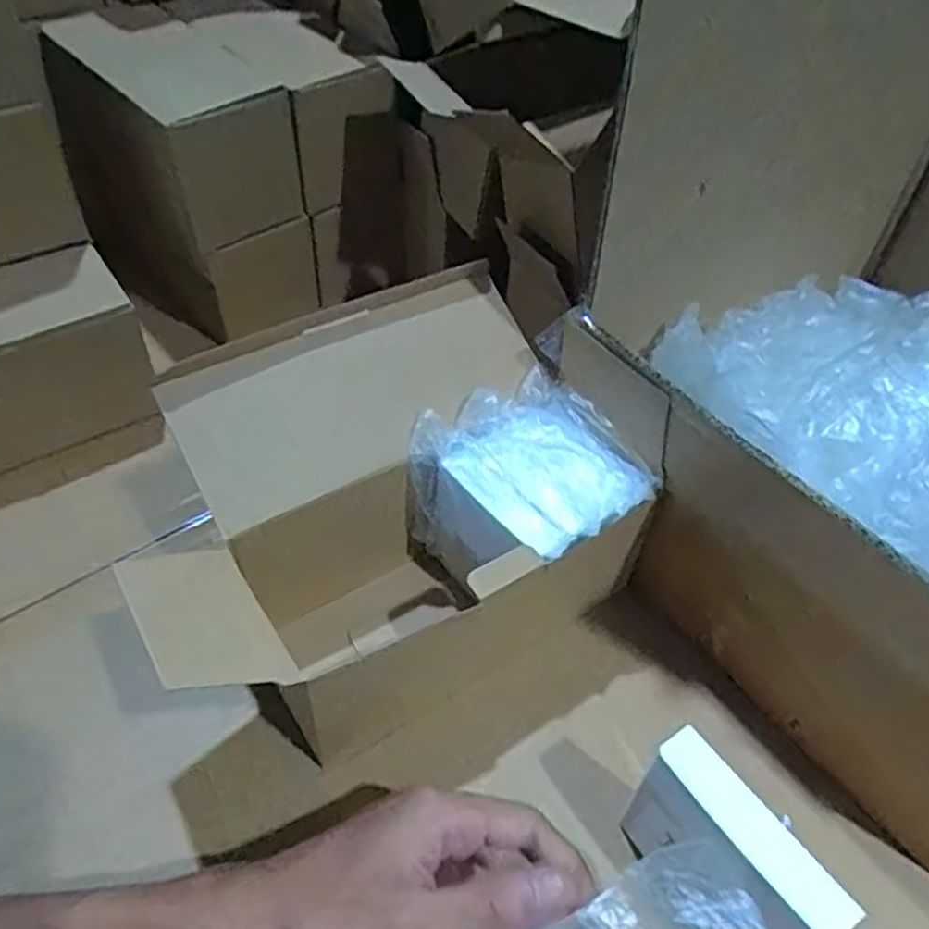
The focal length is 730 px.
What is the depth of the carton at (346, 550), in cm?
40.5
